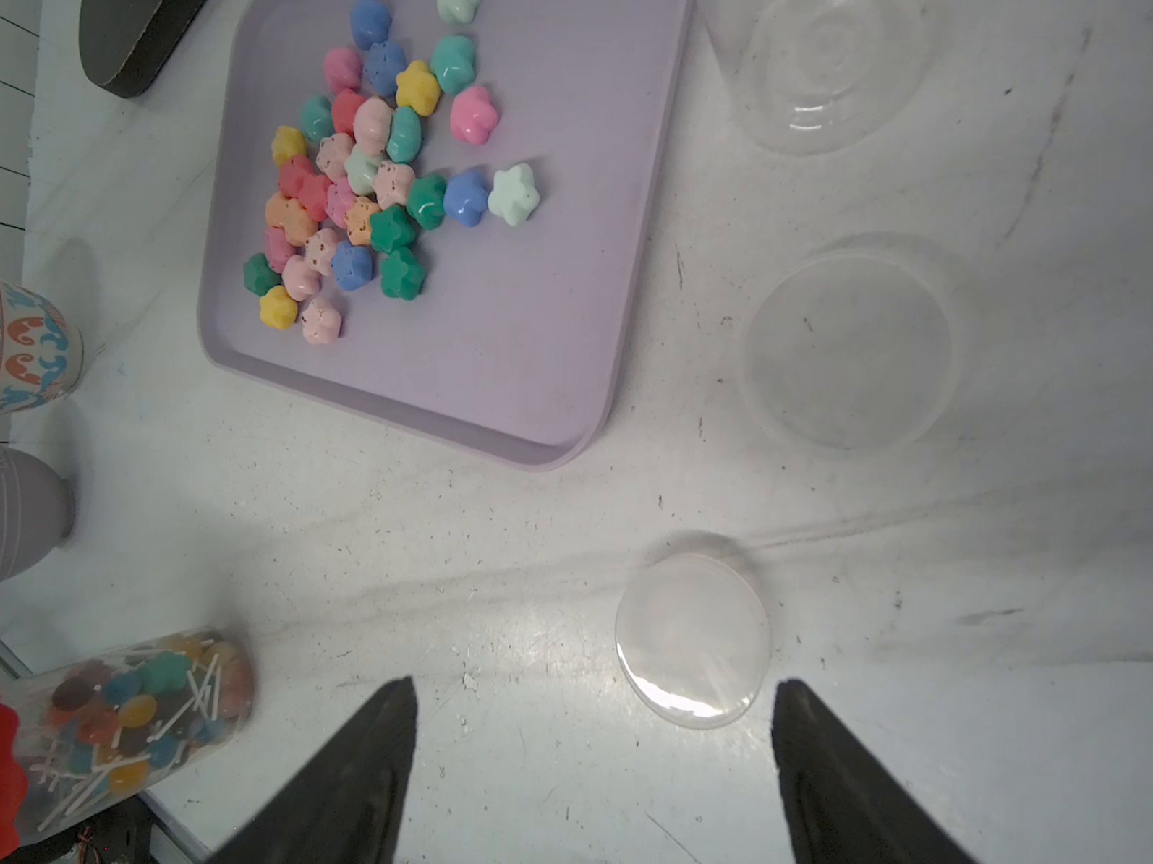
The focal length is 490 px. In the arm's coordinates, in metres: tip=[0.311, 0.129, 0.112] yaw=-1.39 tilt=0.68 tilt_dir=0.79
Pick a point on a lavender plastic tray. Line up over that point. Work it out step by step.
Lavender plastic tray: pixel (517, 334)
Spot straight below the gripper: (701, 598)
Gap right in the image ≈ -0.084 m
Gap up in the image ≈ 0.102 m
Image right, in the arm's axes = (cos(yaw), sin(yaw)) = (cos(-1.39), sin(-1.39)) = (0.180, -0.984)
Image up, in the arm's axes = (-sin(yaw), cos(yaw)) = (0.984, 0.180)
Move = gap right × image right + gap up × image up = -0.084 × (0.180, -0.984) + 0.102 × (0.984, 0.180) = (0.085, 0.101) m
Target = tip + move = (0.311, 0.129) + (0.085, 0.101) = (0.396, 0.230) m
Length of the move = √(0.085² + 0.101²) = 0.132 m
Lined up before the move (within 0.02 m)? 0.132 ≥ 0.02, so no
